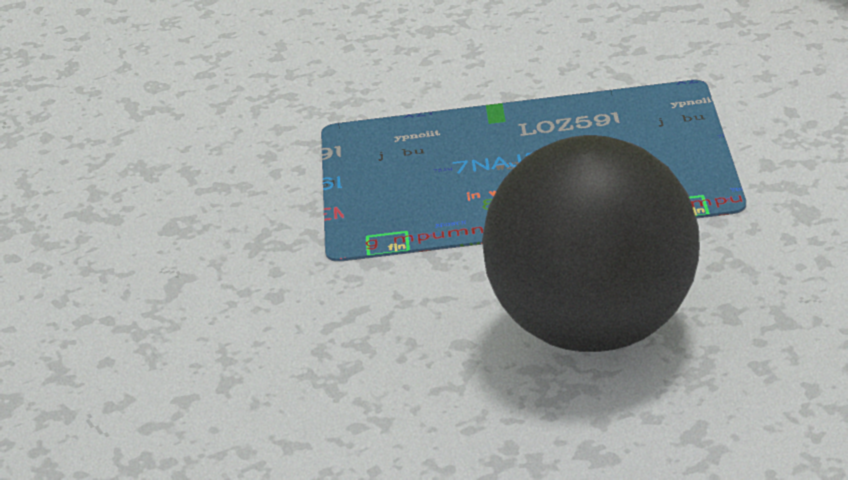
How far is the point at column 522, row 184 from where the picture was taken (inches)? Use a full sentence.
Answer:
In camera coordinates, the point at column 522, row 184 has a depth of 15.4 in.
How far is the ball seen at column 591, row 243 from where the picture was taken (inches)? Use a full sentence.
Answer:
In camera coordinates, the ball seen at column 591, row 243 has a depth of 15.0 in.
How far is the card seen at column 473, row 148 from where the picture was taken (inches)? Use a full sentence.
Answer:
In camera coordinates, the card seen at column 473, row 148 has a depth of 18.5 in.
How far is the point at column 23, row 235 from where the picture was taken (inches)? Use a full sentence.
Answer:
In camera coordinates, the point at column 23, row 235 has a depth of 18.2 in.
